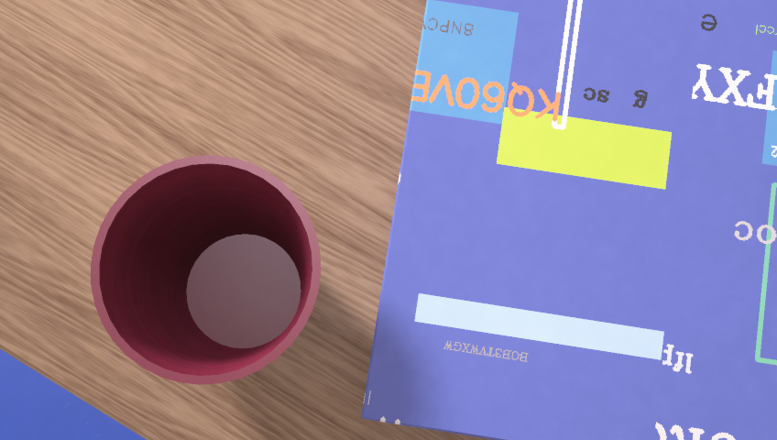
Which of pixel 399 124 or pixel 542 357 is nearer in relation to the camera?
pixel 542 357

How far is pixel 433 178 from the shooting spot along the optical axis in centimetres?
38.8

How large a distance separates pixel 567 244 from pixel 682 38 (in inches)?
3.81

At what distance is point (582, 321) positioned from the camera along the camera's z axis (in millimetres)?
379

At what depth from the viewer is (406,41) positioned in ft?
1.487

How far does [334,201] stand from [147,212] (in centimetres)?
10.1

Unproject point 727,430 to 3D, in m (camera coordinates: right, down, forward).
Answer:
(0.128, 0.079, 0.372)

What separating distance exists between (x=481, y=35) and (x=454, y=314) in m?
0.113

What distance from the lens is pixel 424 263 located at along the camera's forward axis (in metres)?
0.382

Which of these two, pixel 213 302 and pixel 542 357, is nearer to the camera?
pixel 542 357

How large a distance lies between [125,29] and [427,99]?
0.508ft

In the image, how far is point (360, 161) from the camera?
1.457 feet

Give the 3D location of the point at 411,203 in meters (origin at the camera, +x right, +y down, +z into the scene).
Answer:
(0.009, -0.007, 0.386)

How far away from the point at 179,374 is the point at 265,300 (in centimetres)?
9.7

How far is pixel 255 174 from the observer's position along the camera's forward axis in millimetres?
347

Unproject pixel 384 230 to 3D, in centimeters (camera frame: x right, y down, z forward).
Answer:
(-0.2, 0.5, 43.9)

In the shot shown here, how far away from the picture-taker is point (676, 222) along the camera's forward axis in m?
0.385

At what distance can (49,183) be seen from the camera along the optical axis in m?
0.443

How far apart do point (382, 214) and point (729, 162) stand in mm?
148

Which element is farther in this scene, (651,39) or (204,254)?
(204,254)

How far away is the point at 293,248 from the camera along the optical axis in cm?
40.7
